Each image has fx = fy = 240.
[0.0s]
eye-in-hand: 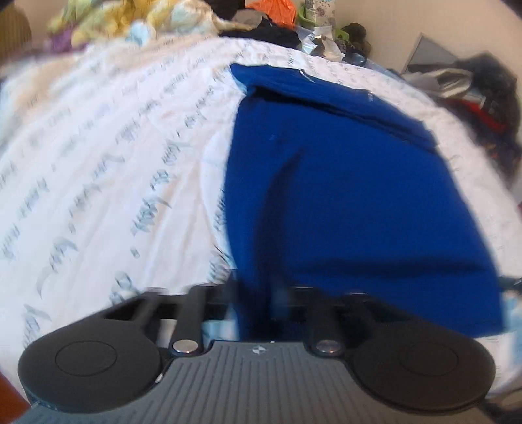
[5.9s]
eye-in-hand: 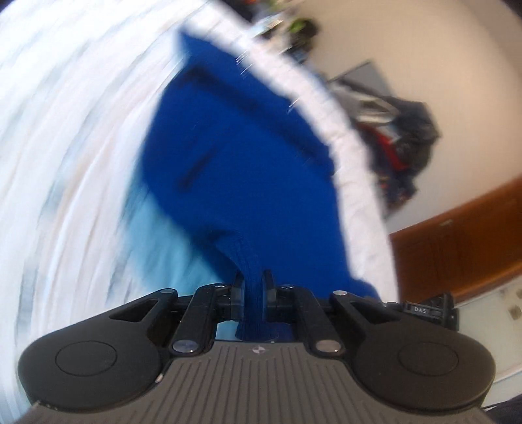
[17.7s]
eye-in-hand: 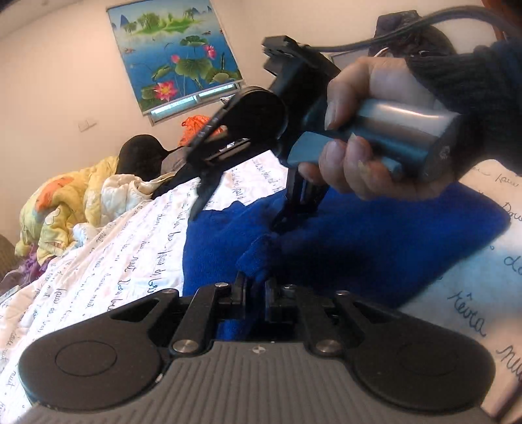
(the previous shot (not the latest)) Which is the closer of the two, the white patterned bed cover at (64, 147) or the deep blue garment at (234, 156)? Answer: white patterned bed cover
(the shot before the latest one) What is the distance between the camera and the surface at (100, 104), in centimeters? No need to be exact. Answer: 18
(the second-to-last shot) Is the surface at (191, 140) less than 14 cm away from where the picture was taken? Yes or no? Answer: no
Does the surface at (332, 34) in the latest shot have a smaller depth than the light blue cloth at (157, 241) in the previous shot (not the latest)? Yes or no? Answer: no
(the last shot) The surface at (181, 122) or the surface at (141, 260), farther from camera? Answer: surface at (181, 122)
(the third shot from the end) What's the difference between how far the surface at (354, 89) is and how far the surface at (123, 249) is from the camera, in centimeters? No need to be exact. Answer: 34
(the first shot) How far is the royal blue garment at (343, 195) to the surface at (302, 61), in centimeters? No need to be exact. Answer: 55
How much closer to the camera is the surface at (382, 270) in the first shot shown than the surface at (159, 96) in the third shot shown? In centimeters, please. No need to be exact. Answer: 182
